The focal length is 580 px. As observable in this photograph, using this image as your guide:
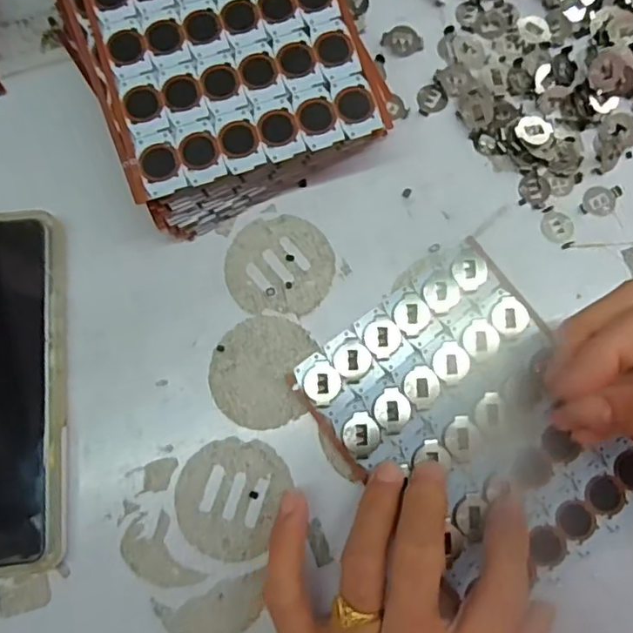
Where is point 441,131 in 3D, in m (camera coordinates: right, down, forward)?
(0.066, -0.098, 0.308)

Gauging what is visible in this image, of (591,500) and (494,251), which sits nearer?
(591,500)

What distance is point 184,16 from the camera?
0.910 ft

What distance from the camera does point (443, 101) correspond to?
12.30 inches

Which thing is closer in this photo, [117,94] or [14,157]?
[117,94]

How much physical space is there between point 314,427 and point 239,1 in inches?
8.09

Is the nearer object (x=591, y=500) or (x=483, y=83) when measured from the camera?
(x=591, y=500)

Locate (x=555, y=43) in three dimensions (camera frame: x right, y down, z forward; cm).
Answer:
(13.1, -14.9, 31.5)

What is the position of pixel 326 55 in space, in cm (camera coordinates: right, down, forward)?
(0.5, -12.1, 27.1)

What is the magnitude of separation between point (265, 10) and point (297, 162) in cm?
7.2

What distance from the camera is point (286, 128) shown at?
0.865 ft

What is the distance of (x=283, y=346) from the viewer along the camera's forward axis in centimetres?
28.7

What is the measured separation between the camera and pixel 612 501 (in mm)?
266

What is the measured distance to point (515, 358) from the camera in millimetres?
276

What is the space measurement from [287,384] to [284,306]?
39 mm

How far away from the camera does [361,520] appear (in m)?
0.24

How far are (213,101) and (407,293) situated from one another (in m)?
0.13

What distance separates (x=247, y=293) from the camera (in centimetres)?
29.3

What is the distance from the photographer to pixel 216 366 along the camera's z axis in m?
0.29

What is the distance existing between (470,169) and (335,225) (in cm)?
7.7

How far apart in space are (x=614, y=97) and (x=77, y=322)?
300mm
